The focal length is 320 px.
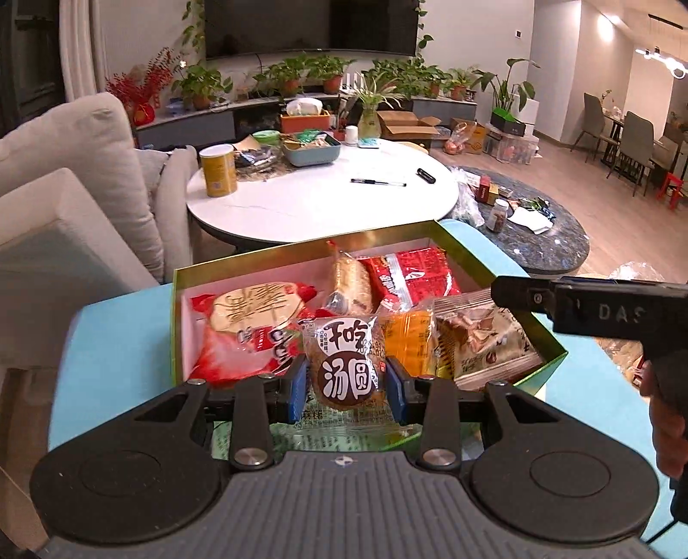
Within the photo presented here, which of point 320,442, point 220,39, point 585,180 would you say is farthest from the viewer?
point 585,180

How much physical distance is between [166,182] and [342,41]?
1.974m

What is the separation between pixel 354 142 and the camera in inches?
40.24

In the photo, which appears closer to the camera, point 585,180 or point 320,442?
point 320,442

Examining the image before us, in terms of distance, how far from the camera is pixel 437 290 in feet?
0.871

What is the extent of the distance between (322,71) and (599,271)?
6.985 ft

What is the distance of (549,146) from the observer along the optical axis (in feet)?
10.341

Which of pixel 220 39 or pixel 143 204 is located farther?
pixel 220 39

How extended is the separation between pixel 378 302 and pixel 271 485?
0.215m

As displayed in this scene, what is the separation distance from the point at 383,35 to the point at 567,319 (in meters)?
2.583

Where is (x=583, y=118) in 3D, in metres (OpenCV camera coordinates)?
(3.141, -2.235, 2.906)

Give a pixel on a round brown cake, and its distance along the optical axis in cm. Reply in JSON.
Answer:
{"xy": [346, 366], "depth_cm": 13.2}

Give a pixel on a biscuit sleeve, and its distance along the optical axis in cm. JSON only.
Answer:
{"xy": [348, 283], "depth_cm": 26.0}

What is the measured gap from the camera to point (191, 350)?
0.229m

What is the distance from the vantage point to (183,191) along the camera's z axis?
683 millimetres

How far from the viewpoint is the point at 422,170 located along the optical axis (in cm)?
84.2

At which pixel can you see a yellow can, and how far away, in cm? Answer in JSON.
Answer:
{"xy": [218, 170], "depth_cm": 68.3}

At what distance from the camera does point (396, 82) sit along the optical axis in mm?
2028

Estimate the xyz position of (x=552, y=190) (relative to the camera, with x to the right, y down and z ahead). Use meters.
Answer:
(1.615, -0.758, 2.033)

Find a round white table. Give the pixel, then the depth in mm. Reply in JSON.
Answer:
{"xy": [318, 201], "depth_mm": 699}

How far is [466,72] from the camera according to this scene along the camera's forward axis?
7.167 feet

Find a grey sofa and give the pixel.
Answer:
(64, 193)

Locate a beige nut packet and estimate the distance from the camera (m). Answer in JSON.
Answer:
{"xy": [481, 339], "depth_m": 0.213}
